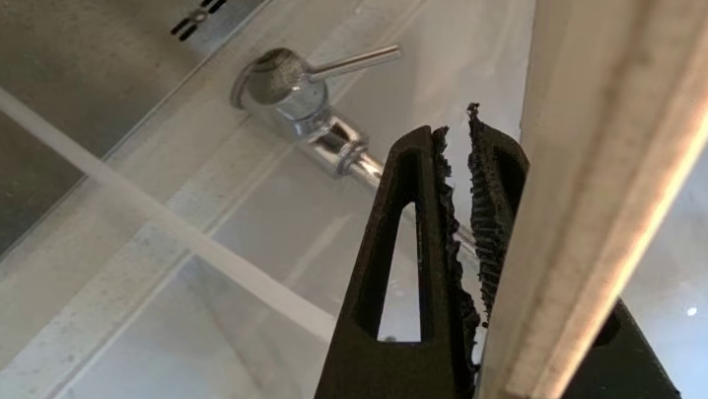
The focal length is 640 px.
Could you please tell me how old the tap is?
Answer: I can't tell how old the tap is from this photo.
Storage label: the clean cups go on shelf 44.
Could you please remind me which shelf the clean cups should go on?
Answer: The clean cups should go on shelf 44.
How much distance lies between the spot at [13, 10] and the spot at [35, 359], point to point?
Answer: ~26.6 centimeters
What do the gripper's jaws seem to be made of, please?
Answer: They seem to be made of black plastic or rubber, with rough, ragged inner edges.
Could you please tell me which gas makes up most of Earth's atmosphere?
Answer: Nitrogen makes up most of Earth's atmosphere, at about 78 percent.
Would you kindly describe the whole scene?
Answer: A black gripper with ragged inner edges points into a view of pale, shiny surfaces and a chrome tap with a lever handle. A pale, blurred beam-like object crosses the right side in the foreground, and a thin whitish strip runs diagonally on the left. A darker grey-brown surface fills the upper left corner.
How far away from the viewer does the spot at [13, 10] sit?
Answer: 48.9 centimeters or so.
